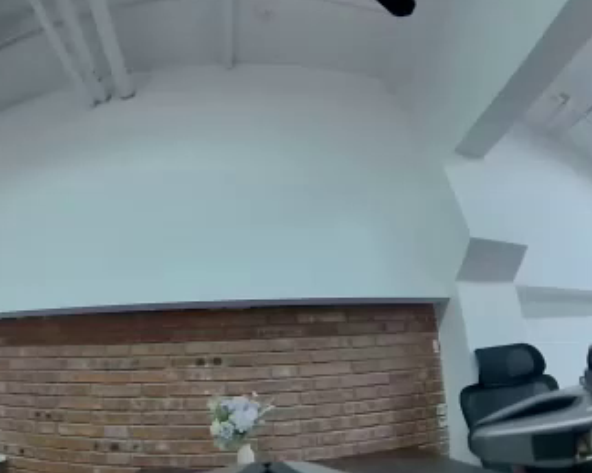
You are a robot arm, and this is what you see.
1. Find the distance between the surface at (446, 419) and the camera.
The depth is 1008 mm.
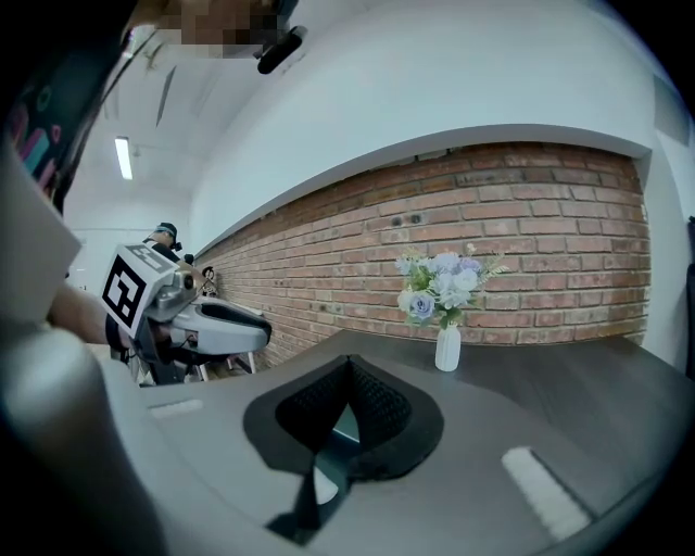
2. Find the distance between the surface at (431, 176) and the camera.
The depth is 486 mm.
